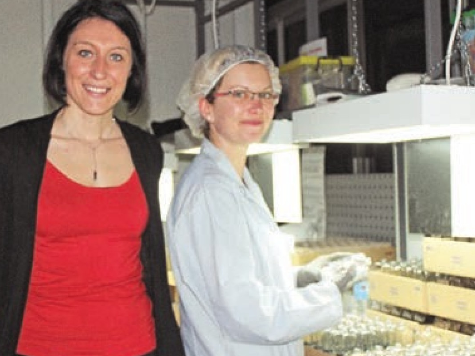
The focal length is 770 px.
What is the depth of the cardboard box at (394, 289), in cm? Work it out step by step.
Edges: (369, 284), (427, 298)
Real size ≈ 20.9 cm
Size in pixels = √((427 − 369)² + (298 − 284)²) = 60 px
Depth = focal length × real size / size in pixels = 770 × 20.9 / 60 = 268.2 cm
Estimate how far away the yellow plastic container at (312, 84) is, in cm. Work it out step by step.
Edges: (281, 83), (352, 83)
Real size ≈ 25.8 cm
Size in pixels = 352 − 281 = 71 px
Depth = focal length × real size / size in pixels = 770 × 25.8 / 71 = 279.8 cm
